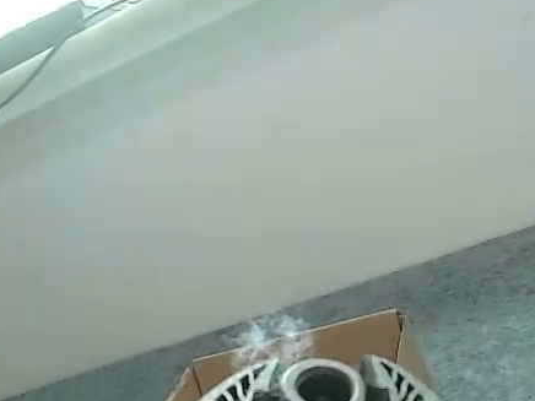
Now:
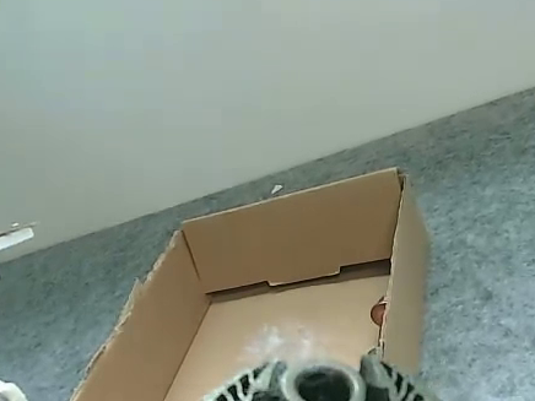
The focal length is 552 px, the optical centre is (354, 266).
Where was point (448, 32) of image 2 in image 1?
[441, 184]
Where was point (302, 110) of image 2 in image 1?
[309, 251]
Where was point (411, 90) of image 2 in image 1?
[410, 232]
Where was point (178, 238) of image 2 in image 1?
[189, 376]
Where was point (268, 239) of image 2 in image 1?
hidden
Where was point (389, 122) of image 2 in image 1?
[390, 260]
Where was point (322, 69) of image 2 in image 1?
[327, 215]
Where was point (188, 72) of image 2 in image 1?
[206, 220]
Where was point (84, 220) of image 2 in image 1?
[97, 354]
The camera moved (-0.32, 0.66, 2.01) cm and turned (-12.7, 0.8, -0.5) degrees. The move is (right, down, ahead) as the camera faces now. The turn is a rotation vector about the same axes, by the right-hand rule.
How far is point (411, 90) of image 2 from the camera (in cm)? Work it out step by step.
Same point in image 1: (410, 232)
Lens distortion: small
Corrected for the turn = (410, 232) rotated by (12.7, -0.8, 0.5) degrees = (405, 106)
Disparity in y = 106 - 90 = 16 px
Pixels from centre = 106 - 266 = -160 px
Depth = (focal length · move down - pixels from centre · move ahead) / disparity = (552 · 0.66 - (-160) · 2.01) / 16 = (364.32 - (-321.6)) / 16 = 685.92 / 16 = 42.9 cm
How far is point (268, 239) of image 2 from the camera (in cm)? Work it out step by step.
Same point in image 1: hidden, so can't triangulate
Depth ≈ 33.8 cm
